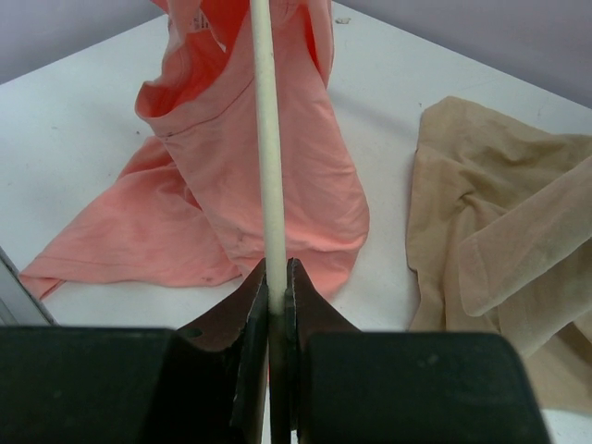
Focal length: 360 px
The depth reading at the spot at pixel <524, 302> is 9 inches.
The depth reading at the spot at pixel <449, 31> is 25 inches.
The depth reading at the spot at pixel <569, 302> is 8 inches.
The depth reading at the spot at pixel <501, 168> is 18 inches.
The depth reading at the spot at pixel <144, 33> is 26 inches.
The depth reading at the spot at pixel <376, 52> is 24 inches.
